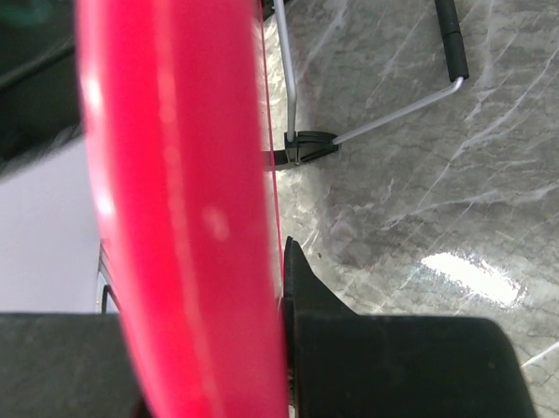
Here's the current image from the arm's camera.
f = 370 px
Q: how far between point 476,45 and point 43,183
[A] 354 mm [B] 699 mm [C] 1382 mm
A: B
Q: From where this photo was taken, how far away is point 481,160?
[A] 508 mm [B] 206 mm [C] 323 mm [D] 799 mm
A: B
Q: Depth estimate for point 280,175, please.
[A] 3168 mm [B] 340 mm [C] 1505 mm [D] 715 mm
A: B
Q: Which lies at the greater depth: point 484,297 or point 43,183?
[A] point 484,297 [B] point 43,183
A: B
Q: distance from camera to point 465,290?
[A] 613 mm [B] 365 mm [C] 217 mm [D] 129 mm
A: C
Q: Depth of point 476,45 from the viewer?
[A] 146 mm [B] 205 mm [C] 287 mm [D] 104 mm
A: B
